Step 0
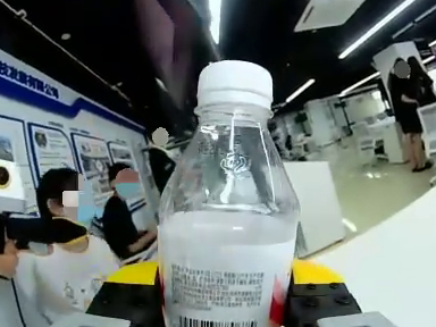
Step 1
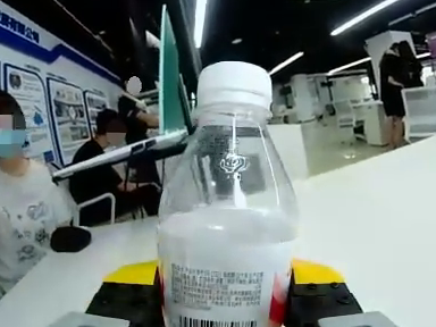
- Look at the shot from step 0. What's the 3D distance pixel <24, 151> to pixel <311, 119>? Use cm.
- 510 cm
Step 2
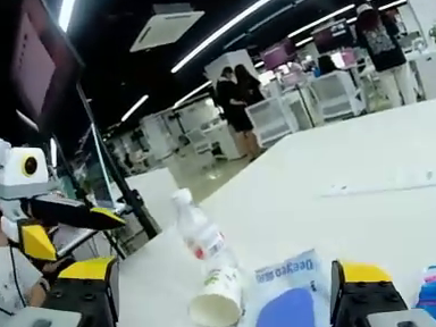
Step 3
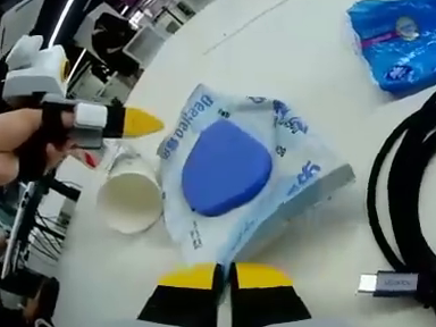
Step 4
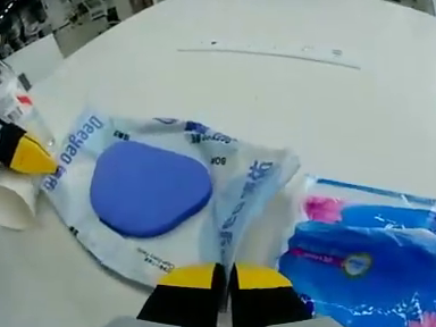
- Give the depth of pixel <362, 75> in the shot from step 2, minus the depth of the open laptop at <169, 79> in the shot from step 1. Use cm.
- 209 cm
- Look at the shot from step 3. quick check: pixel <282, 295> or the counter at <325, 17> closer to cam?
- Pixel <282, 295>
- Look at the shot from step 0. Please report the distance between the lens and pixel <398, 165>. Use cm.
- 316 cm
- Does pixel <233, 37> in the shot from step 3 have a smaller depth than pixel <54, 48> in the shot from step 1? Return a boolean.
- True
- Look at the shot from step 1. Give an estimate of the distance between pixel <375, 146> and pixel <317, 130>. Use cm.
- 158 cm
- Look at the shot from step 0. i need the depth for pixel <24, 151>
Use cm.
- 150 cm
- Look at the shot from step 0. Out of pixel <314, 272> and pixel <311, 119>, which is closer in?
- Pixel <314, 272>
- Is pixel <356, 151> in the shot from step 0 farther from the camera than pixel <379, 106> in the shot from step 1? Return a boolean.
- True
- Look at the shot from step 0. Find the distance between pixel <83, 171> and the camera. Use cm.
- 246 cm
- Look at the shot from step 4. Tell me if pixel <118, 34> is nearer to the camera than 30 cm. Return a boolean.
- False
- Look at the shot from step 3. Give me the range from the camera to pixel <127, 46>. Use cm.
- 246 cm
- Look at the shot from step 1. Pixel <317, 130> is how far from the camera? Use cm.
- 484 cm
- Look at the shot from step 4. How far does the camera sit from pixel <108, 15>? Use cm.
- 355 cm
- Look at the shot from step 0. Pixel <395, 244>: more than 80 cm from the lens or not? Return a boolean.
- False
